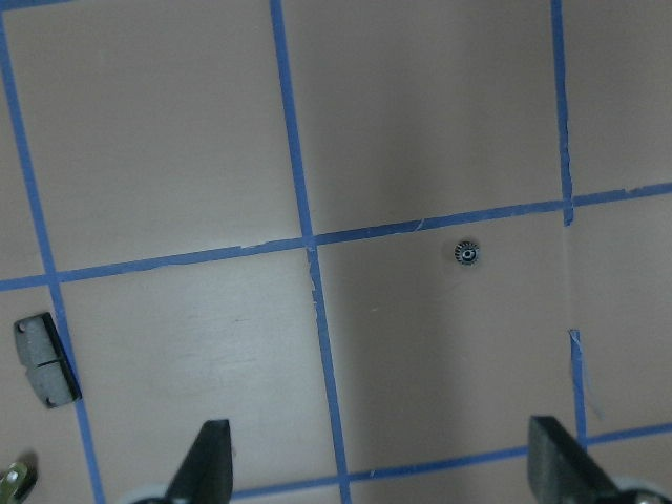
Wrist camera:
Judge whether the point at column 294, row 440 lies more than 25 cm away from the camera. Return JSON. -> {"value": true}
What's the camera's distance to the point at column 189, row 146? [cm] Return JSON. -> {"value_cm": 43.6}
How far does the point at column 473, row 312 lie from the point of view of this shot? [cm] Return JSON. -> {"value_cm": 46.5}
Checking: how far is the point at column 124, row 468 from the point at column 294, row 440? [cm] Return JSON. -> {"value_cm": 17.0}
